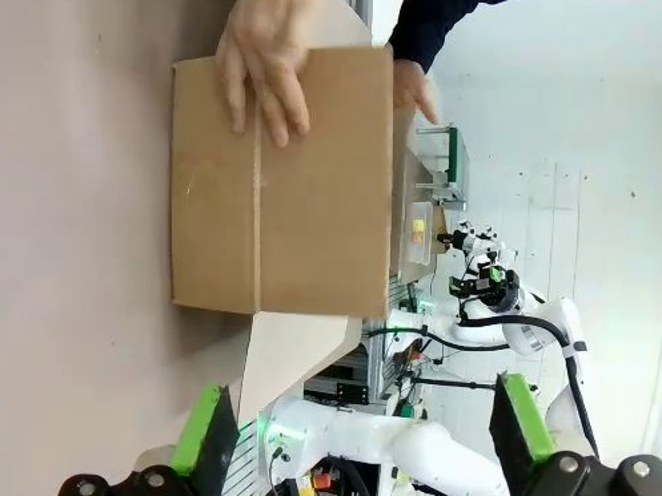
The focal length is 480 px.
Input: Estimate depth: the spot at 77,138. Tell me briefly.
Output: Along the camera's viewing axis, the spot at 77,138 is 35.1 centimeters out.
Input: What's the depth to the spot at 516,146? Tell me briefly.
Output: The spot at 516,146 sits 323.2 centimeters from the camera.
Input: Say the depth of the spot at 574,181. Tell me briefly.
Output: From where the picture was taken, the spot at 574,181 is about 312.9 centimeters away.
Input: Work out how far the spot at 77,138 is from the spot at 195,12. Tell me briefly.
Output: From the spot at 77,138 to the spot at 195,12 it is 21.9 centimeters.
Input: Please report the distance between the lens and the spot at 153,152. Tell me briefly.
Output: Seen from the camera, the spot at 153,152 lies at a depth of 44.2 centimeters.
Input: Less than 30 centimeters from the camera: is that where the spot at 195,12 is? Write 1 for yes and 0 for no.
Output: 0
